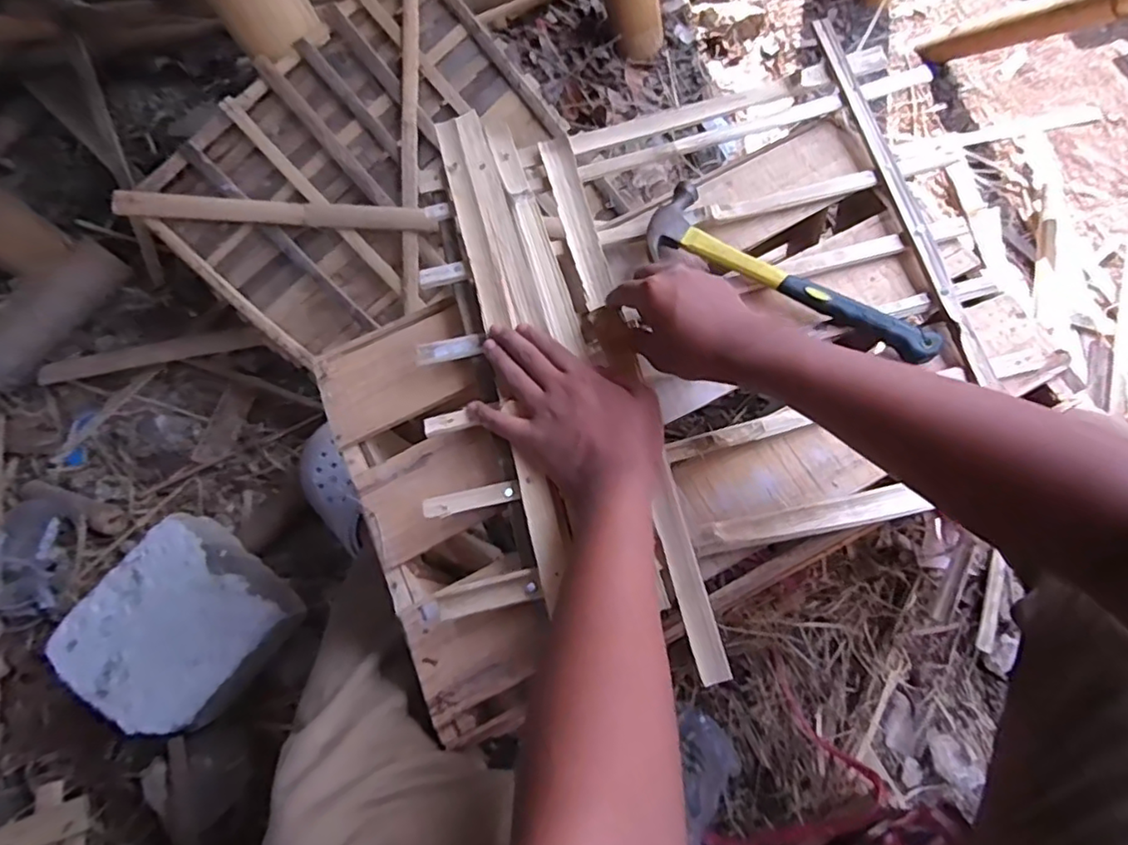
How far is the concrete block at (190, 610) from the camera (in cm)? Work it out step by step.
Opposite edges: (253, 553), (97, 712)
Real span: about 26.6 cm
Span in pixels = sqrt((253 - 97)^2 + (712 - 553)^2) = 223 px
Focal length: about 620 px
Depth = focal length * real span / span in pixels = 620 * 26.6 / 223 = 74.0 cm
